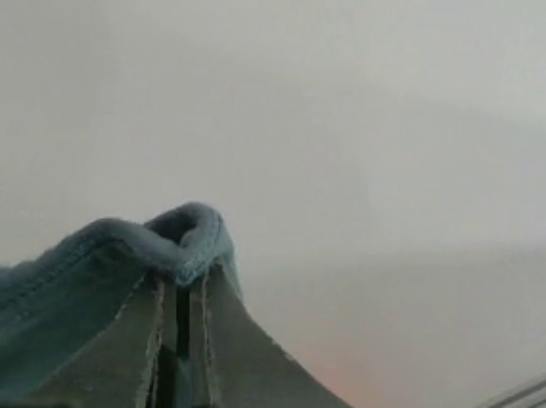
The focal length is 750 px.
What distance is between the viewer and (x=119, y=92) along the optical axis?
0.721 metres

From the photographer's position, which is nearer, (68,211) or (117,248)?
(117,248)

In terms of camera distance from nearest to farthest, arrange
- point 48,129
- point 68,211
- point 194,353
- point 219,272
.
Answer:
point 194,353, point 219,272, point 48,129, point 68,211

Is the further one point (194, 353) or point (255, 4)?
point (255, 4)

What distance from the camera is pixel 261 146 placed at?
2.563ft

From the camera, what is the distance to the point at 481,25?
727mm

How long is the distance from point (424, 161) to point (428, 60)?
12.2 centimetres

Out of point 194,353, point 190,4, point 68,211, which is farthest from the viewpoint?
point 68,211

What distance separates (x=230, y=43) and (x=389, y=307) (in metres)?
0.415

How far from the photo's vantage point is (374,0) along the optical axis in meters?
0.696

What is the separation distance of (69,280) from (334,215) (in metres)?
0.707

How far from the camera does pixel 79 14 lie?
26.17 inches

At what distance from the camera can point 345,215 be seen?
33.60 inches

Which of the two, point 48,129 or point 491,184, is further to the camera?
point 491,184

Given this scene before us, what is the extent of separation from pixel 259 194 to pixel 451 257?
251mm

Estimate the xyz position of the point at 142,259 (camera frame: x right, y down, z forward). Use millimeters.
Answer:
(-24, 10, 137)

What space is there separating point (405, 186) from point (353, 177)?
2.37 inches

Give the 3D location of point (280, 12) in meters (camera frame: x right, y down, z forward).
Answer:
(0.006, -0.176, 0.690)

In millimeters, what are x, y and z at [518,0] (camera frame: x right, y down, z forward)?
(226, -189, 716)

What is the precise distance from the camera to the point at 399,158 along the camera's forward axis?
811mm

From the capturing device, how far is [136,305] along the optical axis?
11.2 cm

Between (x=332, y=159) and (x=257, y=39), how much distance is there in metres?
0.165

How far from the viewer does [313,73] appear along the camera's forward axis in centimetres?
73.6
